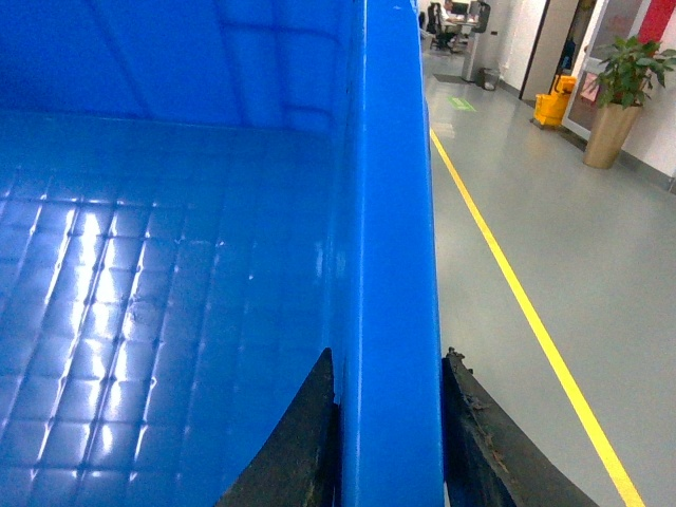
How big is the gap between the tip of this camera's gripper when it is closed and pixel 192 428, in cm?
14.3

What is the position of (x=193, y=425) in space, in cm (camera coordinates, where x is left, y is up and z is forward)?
(7.3, -7.9, 20.3)

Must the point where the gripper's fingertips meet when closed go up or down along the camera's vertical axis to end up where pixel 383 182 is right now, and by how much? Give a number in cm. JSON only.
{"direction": "up", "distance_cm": 4.0}

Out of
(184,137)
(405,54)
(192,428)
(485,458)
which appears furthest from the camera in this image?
(184,137)

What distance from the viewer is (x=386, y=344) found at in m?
0.07

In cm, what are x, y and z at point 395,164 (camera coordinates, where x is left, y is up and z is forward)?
(-1.1, 2.1, 9.1)

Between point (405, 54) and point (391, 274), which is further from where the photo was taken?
point (405, 54)

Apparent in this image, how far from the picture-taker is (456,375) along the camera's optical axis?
7.7 centimetres

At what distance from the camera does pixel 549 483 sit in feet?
0.20

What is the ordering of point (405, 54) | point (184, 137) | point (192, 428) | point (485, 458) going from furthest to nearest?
1. point (184, 137)
2. point (192, 428)
3. point (405, 54)
4. point (485, 458)

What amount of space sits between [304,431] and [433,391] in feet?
0.07

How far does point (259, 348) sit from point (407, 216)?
15.9cm

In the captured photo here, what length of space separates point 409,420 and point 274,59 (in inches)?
8.60

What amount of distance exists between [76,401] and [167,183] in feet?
0.44

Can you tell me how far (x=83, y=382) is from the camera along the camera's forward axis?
0.22 meters

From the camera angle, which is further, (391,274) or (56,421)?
(56,421)

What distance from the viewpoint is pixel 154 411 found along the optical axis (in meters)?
0.21

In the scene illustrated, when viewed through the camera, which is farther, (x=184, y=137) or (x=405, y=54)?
(x=184, y=137)

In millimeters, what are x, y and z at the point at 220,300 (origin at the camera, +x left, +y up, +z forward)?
(69, -21, 231)

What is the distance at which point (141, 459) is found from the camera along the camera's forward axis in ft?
0.67

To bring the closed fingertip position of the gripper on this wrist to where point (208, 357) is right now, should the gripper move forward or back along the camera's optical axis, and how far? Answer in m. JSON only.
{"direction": "forward", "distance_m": 0.115}

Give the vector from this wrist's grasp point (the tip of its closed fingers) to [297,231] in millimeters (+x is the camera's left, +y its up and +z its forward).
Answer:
(38, 41, 152)

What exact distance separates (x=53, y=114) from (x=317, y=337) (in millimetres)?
253

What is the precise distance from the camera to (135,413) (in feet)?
0.70

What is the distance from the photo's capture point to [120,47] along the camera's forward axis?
0.25 meters

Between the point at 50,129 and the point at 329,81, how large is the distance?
0.20m

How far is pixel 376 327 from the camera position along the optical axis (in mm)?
76
